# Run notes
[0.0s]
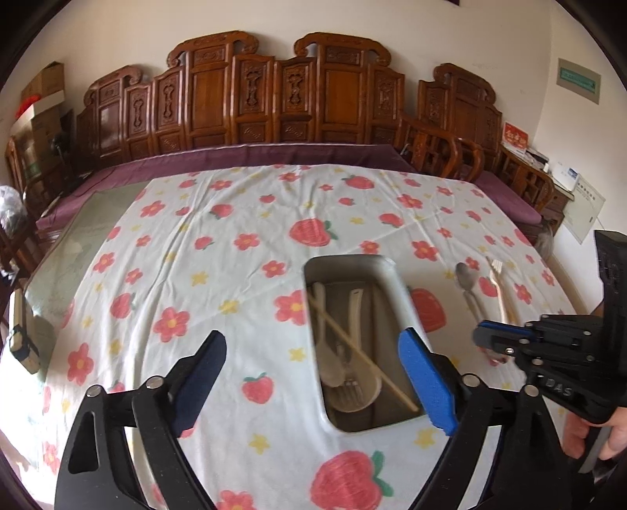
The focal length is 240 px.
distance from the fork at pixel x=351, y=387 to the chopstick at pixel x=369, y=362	3.4 centimetres
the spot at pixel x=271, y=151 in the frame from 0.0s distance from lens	99.9 centimetres
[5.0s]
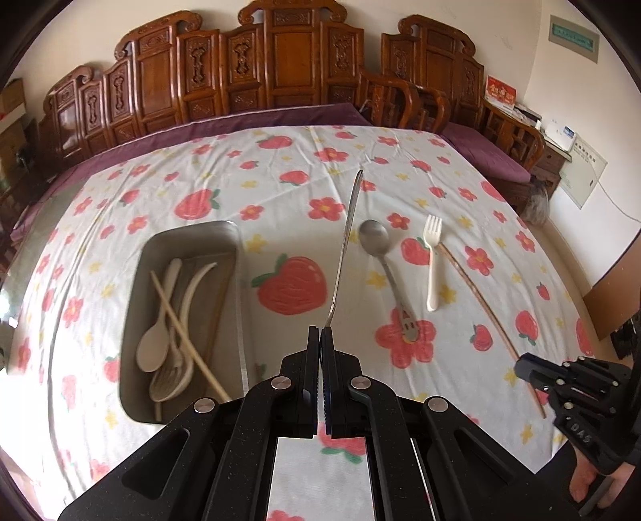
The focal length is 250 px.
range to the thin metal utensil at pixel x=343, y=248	30.7 centimetres
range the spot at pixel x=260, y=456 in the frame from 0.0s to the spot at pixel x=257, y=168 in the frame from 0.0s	63.1 centimetres
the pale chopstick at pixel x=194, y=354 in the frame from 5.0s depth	19.8 centimetres
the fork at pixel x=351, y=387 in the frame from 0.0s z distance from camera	22.5 centimetres
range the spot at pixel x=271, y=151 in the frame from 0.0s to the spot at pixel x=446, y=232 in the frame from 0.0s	84.9 centimetres
